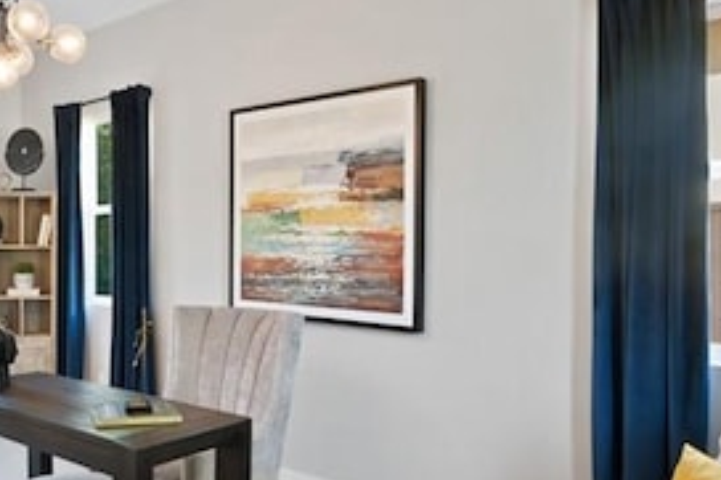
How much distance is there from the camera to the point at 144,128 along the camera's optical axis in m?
4.82

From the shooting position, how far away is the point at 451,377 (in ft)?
12.1

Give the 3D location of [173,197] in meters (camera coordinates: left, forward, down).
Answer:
(1.21, 4.77, -0.28)

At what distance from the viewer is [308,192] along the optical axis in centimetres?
414

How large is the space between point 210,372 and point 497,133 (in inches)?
65.6

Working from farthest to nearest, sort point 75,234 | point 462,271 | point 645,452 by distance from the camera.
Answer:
point 75,234 → point 462,271 → point 645,452

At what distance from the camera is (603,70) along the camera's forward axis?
325 centimetres

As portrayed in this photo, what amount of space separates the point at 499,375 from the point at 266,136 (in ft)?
5.86

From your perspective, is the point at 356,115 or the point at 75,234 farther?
the point at 75,234

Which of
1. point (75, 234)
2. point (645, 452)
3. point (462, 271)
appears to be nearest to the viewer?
point (645, 452)

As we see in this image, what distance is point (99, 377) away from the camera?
527cm

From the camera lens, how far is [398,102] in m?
3.85

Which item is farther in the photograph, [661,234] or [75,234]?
[75,234]

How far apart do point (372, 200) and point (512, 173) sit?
0.70 metres

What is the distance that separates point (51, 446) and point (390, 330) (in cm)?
188

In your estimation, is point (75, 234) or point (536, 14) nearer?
point (536, 14)

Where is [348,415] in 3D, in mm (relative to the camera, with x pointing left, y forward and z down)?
(86, 3991, 907)

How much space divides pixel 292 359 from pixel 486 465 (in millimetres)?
1008

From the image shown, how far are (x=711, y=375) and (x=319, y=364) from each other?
5.75 feet

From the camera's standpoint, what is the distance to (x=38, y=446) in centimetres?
246

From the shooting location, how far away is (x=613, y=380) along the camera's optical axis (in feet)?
10.4

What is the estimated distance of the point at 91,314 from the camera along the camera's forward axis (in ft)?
17.5

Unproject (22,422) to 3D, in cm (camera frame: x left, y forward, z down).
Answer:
(122, 253, 67)
